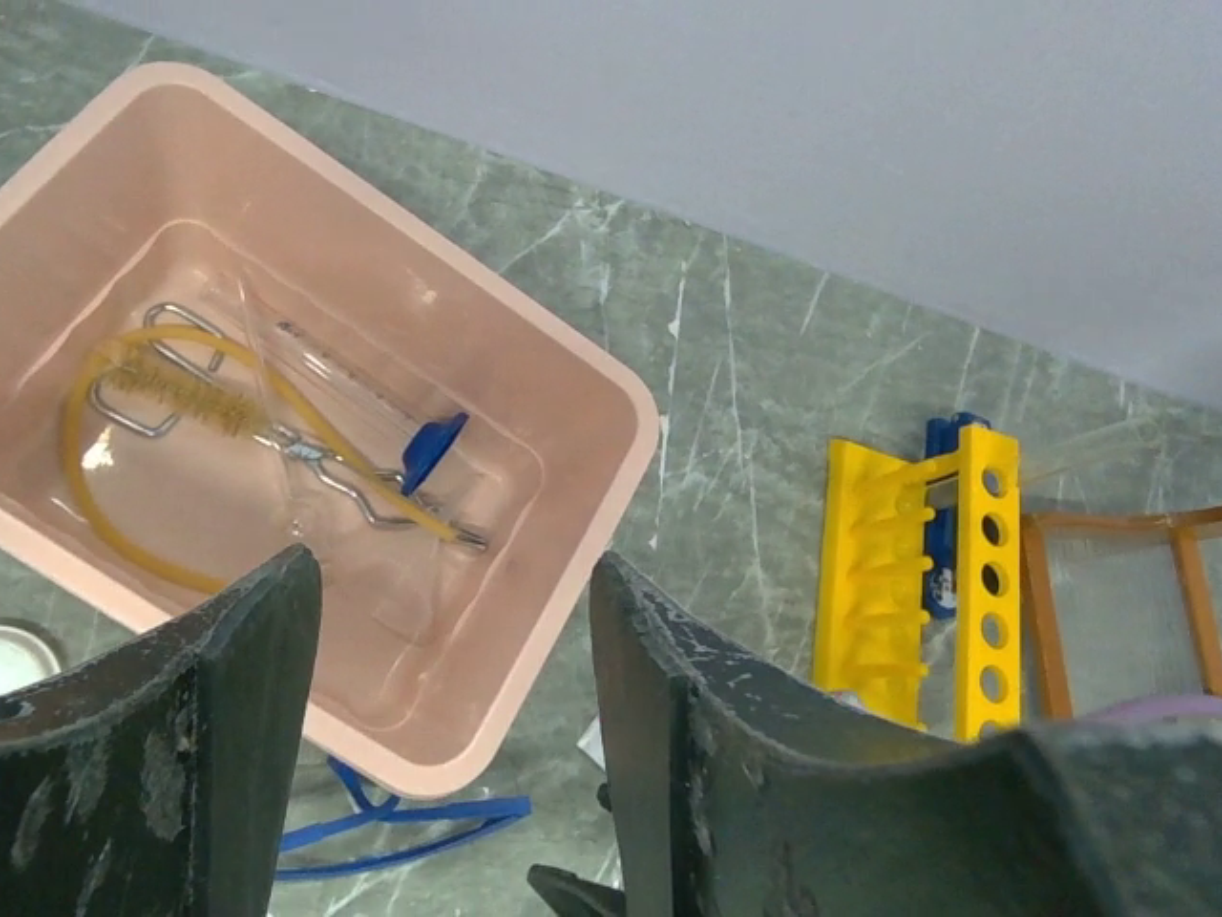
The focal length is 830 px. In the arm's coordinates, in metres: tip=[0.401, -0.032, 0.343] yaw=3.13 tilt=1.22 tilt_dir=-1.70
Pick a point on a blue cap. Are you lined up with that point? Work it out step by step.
Blue cap: at (438, 434)
Going straight down, the gripper lands at: (294, 672)
Gap right in the picture ≈ 0.065 m
Gap up in the picture ≈ 0.129 m
Picture right, in the arm's axes = (cos(yaw), sin(yaw)) = (cos(3.13), sin(3.13)) = (-1.000, 0.012)
Picture up, in the arm's axes = (-sin(yaw), cos(yaw)) = (-0.012, -1.000)
Move = gap right * picture right + gap up * picture up = 0.065 * (-1.000, 0.012) + 0.129 * (-0.012, -1.000) = (-0.067, -0.128) m
Goal = tip + move = (0.401, -0.032) + (-0.067, -0.128) = (0.334, -0.160) m
Length of the move = sqrt((-0.067)^2 + (-0.128)^2) = 0.144 m
Lined up (within 0.02 m)? 0.144 >= 0.02, so no
